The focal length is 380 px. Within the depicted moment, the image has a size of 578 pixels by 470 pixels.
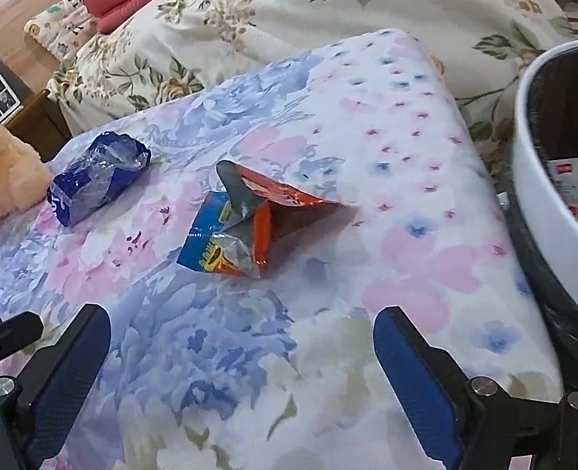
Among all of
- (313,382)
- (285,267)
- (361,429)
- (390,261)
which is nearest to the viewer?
(361,429)

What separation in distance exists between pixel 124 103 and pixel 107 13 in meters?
0.38

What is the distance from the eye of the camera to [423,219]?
0.584ft

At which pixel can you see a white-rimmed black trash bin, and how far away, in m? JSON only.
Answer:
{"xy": [555, 215], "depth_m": 0.117}

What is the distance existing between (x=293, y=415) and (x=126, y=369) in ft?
0.33

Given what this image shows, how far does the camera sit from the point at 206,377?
0.17m

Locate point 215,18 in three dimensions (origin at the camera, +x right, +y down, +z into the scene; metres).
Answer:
(-0.144, -0.452, 0.684)

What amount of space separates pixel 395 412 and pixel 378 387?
0.01 metres

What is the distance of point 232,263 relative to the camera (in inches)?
7.15

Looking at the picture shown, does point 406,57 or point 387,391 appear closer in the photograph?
point 387,391

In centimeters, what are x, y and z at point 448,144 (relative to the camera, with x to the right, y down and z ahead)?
(9.6, -5.1, 20.5)

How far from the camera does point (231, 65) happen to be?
0.73 meters

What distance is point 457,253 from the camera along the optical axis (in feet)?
0.52

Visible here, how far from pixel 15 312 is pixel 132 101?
84.7cm

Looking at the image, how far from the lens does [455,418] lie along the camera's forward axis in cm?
7.0

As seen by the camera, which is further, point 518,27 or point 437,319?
point 518,27

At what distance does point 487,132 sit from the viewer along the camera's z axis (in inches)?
21.30

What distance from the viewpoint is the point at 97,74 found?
38.01 inches
